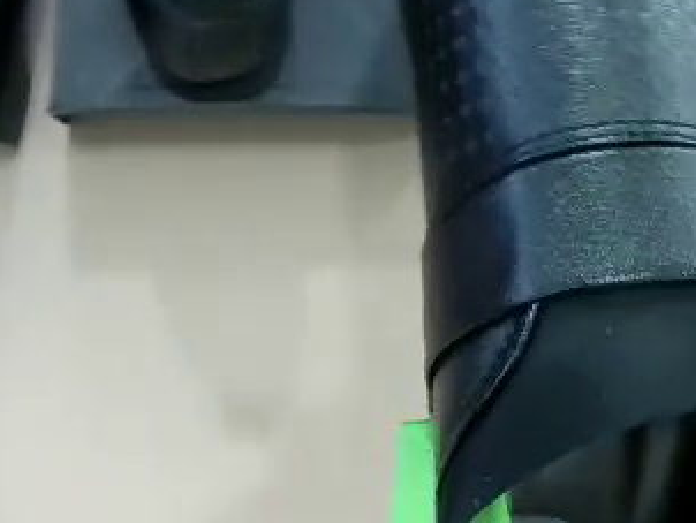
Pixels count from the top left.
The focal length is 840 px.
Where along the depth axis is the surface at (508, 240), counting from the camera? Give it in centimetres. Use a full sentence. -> From the lens, the surface at (508, 240) is about 12.2 cm away.
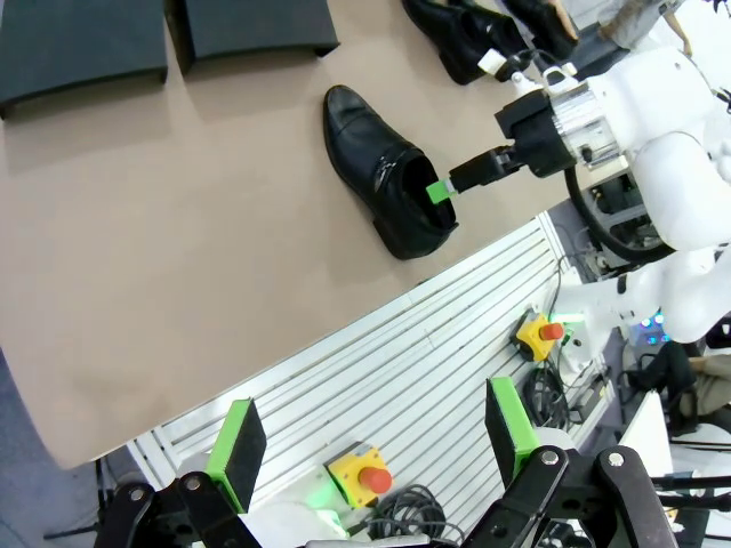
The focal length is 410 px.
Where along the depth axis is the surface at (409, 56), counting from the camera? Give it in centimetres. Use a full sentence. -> From the lens, the surface at (409, 56) is about 68.4 cm away.
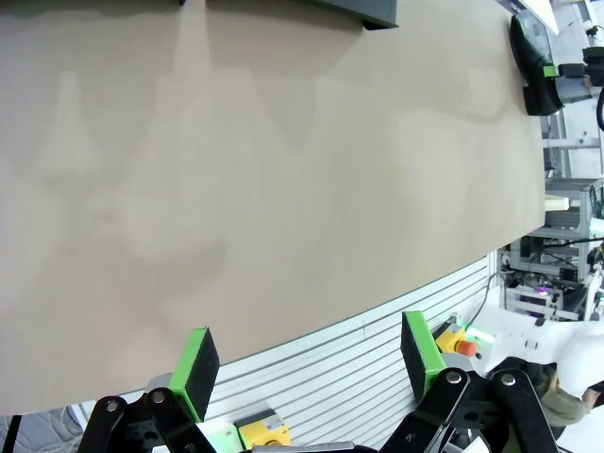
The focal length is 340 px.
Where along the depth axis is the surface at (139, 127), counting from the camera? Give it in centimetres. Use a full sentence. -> From the lens, the surface at (139, 127) is about 28.2 cm away.
